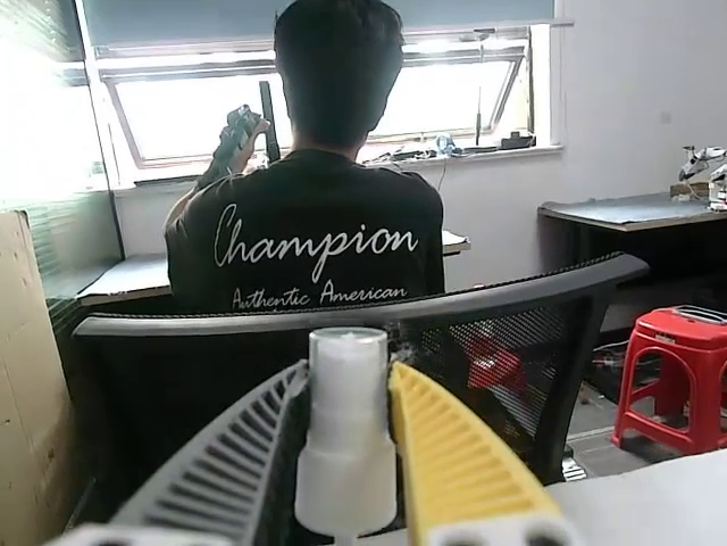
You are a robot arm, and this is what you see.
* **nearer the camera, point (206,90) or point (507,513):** Point (507,513).
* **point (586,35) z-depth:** 2.13 m.
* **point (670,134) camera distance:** 2.23 m.
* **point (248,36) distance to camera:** 2.09 m.
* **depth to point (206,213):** 0.72 m.
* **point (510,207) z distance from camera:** 2.19 m.
